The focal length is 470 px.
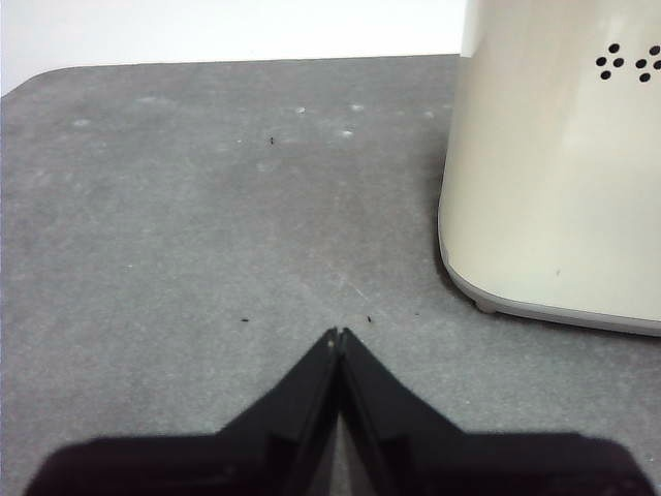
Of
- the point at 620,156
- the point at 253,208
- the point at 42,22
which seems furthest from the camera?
the point at 42,22

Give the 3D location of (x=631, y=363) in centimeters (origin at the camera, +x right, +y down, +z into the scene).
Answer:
(15.0, 5.9, 24.1)

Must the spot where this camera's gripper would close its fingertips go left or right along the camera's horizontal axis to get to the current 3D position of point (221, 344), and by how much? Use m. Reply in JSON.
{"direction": "left", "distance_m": 0.064}

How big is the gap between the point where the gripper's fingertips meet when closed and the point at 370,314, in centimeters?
14.2

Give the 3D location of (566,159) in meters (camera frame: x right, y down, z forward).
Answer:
(0.095, -0.037, 0.195)

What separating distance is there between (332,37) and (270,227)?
0.437 meters

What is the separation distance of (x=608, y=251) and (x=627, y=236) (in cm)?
1.1

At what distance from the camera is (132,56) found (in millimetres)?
673

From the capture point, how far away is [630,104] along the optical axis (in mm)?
176

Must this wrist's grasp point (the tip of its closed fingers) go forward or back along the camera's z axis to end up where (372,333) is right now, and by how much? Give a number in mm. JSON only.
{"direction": "forward", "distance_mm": 129}

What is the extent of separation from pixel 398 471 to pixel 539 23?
0.172m

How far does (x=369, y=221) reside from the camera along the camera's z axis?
349 mm

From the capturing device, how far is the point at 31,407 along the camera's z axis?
0.229 metres

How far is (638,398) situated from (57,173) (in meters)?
0.460

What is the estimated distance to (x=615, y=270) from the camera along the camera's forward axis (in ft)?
0.722

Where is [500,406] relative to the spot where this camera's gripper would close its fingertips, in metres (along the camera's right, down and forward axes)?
(0.077, 0.048, 0.091)

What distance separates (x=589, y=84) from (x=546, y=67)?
0.017 meters

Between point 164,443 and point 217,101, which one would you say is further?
point 217,101

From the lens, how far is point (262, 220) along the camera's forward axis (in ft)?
1.158

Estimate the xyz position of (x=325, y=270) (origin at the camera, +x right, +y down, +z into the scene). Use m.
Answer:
(-0.008, 0.014, 0.306)

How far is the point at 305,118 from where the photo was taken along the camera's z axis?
508 mm

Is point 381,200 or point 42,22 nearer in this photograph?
point 381,200

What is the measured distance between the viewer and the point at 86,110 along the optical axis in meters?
0.538

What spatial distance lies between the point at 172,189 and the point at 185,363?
0.190 metres

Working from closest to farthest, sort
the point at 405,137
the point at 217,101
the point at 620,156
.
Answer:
1. the point at 620,156
2. the point at 405,137
3. the point at 217,101

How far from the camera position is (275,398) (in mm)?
91

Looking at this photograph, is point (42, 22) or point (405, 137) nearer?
point (405, 137)
